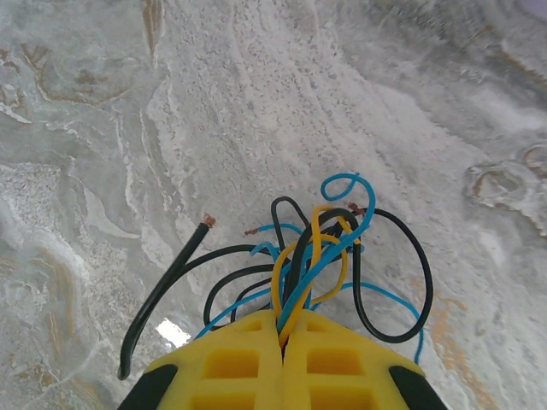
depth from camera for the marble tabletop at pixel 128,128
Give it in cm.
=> 17.2 cm.
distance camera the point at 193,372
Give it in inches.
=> About 2.4 in from the camera.
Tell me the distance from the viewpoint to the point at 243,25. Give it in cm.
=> Roughly 17.1 cm from the viewpoint.
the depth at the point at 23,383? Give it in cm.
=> 16.6 cm, roughly.
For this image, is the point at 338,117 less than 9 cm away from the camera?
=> no
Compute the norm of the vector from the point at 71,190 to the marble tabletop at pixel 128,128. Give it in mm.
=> Around 43 mm, point to point.
